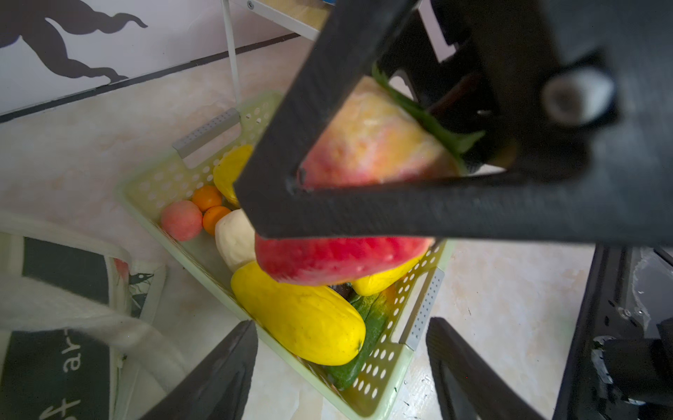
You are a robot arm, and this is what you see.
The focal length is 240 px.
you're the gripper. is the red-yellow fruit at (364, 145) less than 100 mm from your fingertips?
Yes.
